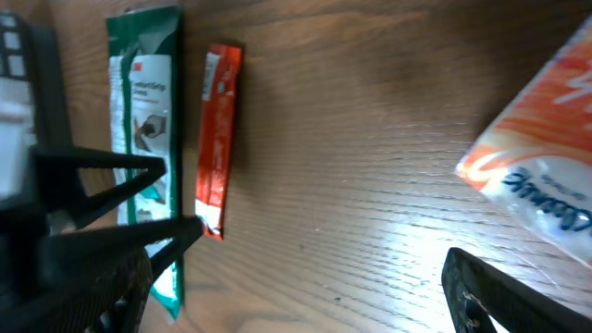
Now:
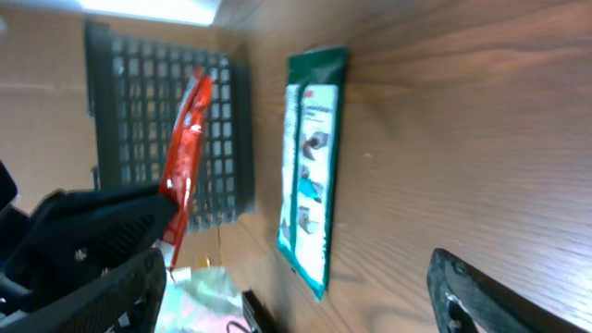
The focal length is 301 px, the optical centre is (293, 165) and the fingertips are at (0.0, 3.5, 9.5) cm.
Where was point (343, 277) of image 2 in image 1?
[200, 286]
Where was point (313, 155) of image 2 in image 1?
[148, 146]
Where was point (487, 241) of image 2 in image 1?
[347, 226]
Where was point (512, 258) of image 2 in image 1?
[374, 240]
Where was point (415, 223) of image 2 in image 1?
[275, 215]
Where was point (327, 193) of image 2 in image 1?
[171, 191]
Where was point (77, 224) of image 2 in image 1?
out of view
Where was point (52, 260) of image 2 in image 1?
out of view
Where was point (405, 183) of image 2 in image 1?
[260, 171]
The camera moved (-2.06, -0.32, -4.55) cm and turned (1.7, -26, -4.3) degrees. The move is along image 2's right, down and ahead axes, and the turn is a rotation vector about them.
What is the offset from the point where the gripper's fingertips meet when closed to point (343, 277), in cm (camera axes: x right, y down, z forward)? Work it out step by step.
Same point in image 1: (200, 286)
Lens distortion: small
Without the rotation = (200, 286) rotated by (-1.7, 26, 4.3) degrees = (330, 290)
Shift in x = 330 - 343 = -13 px
Pixels from centre = 330 - 293 = 37 px
Depth = (focal length * move right - pixels from centre * move ahead) / shift = (301 * (-2.06) - 37 * (-4.55)) / (-13) = (-620.06 - (-168.35)) / (-13) = -451.71 / (-13) = 34.7 cm
Right of the camera = (x - centre x) * depth / focal length = (343 - 293) * 34.7 / 301 = 5.8 cm
Down from the camera = (y - centre y) * depth / focal length = (277 - 165) * 34.7 / 301 = 12.9 cm
From the fingertips = (right, down, depth) - fingertips = (5.8, 12.9, 34.7) - (0.0, 3.5, 9.5) = (5.8, 9.4, 25.2) cm
Would closing now pinch that exact spot? no
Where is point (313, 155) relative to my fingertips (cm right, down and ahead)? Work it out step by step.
Same point in image 1: (148, 146)
Lens distortion: small
Without the rotation = (148, 146) rotated by (-1.7, 26, 4.3) degrees = (296, 152)
Shift in x = 296 - 313 = -17 px
Pixels from centre = 296 - 293 = 3 px
Depth = (focal length * move right - pixels from centre * move ahead) / shift = (301 * (-2.06) - 3 * (-4.55)) / (-17) = (-620.06 - (-13.65)) / (-17) = -606.41 / (-17) = 35.7 cm
Right of the camera = (x - centre x) * depth / focal length = (313 - 293) * 35.7 / 301 = 2.4 cm
Down from the camera = (y - centre y) * depth / focal length = (155 - 165) * 35.7 / 301 = -1.2 cm
From the fingertips = (right, down, depth) - fingertips = (2.4, -1.2, 35.7) - (0.0, 3.5, 9.5) = (2.4, -4.7, 26.2) cm
Would closing now pinch that exact spot? no
